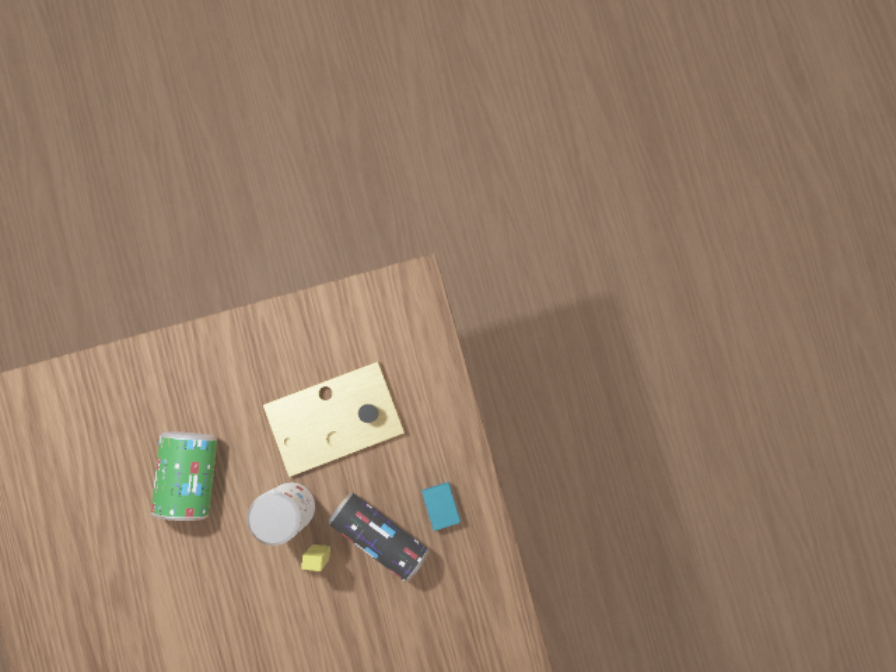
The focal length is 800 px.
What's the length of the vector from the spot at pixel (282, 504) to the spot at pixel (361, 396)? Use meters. ~0.192 m.
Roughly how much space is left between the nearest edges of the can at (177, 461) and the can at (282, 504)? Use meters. ~0.071 m.
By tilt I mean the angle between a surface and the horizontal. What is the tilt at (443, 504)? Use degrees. ~0 degrees.
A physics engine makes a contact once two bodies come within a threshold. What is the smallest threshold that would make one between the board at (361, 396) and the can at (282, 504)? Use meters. ~0.008 m.
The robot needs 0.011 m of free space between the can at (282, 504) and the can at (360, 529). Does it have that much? Yes.
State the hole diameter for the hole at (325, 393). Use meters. ~0.020 m.
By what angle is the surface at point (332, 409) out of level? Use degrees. ~0 degrees.
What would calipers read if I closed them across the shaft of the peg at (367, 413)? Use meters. ~0.026 m.
